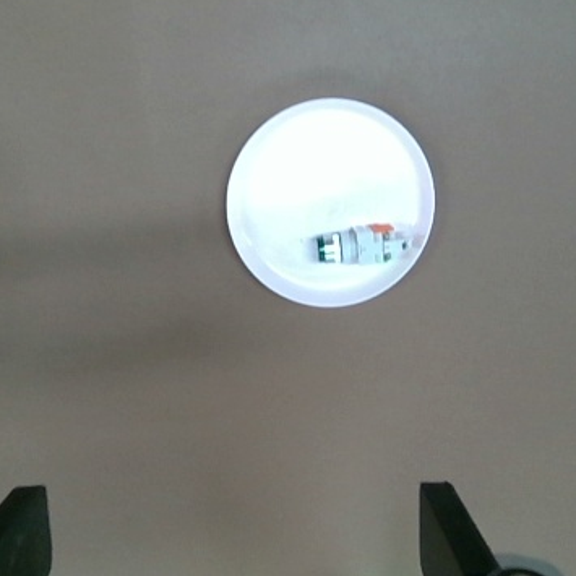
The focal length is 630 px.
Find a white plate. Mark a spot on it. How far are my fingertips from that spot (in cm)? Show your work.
Where the fingertips would meet: at (234, 495), depth ≈ 16.4 cm
White plate: at (331, 166), depth ≈ 56.2 cm
Forward = object depth - fingertip depth = 56.2 - 16.4 = 39.8 cm
Right of the fingertips ≈ 6.0 cm
Down from the fingertips ≈ -15.0 cm
Total distance = √(forward² + right² + down²) = √(39.8² + 6.0² + (-15.0)²) = 43.0 cm
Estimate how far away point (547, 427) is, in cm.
62.4
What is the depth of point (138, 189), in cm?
56.7
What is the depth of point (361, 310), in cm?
59.5
